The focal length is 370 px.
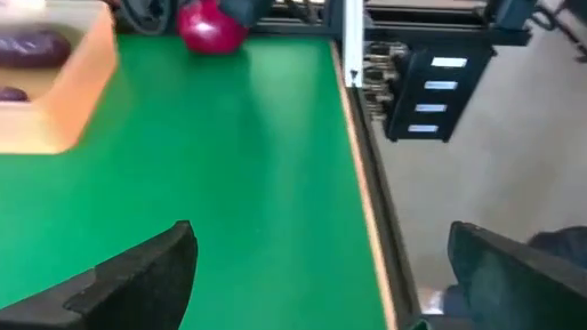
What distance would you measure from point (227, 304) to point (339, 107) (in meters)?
0.244

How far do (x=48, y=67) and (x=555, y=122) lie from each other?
2.057 metres

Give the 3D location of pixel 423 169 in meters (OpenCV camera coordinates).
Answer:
(0.535, 0.019, 1.531)

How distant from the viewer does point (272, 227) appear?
302mm

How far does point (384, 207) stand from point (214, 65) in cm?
27.2

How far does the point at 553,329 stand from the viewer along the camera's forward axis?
69mm

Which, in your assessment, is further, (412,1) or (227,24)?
(412,1)

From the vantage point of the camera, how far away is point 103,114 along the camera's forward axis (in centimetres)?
38.4

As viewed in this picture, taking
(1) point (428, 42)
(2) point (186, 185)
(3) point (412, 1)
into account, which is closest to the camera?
(2) point (186, 185)

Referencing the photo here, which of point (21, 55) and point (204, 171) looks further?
point (21, 55)

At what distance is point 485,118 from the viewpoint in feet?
5.833

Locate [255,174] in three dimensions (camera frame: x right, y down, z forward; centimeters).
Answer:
(-3.5, 0.9, 34.0)

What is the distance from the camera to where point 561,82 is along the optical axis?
2.019 metres

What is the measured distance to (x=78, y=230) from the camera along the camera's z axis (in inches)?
11.44

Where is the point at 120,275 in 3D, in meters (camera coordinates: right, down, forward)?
(-0.033, 0.021, 0.070)

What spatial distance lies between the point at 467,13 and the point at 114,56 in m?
0.496

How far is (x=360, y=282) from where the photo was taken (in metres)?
0.273

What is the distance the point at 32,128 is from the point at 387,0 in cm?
51.7

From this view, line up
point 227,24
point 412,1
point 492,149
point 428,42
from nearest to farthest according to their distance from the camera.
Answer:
point 227,24 < point 428,42 < point 412,1 < point 492,149

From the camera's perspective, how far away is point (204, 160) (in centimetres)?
34.9

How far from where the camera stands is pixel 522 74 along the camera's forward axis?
2.053m

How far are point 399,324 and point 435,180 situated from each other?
4.382 feet

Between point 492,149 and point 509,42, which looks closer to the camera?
point 509,42
